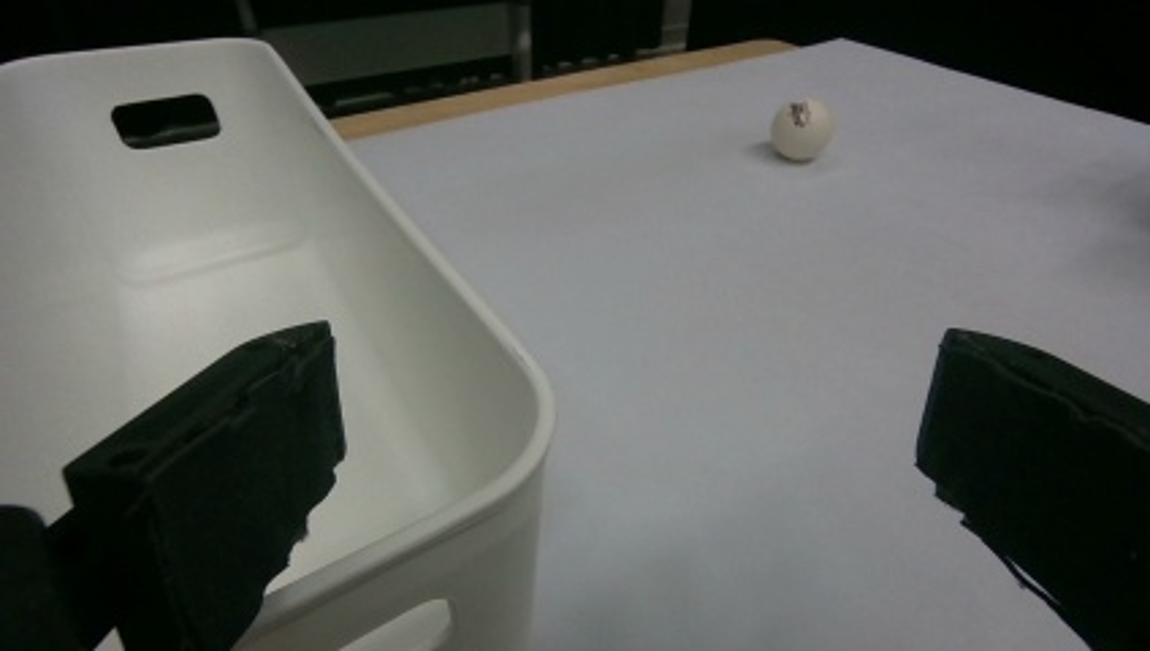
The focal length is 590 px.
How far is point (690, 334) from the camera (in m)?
0.266
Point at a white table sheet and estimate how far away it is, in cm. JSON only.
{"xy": [728, 288], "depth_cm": 29.3}
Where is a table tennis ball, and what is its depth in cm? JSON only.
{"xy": [804, 123], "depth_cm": 38.4}
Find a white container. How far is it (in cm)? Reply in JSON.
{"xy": [193, 245], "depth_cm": 29.4}
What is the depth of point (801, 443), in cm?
22.0
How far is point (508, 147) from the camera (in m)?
0.413
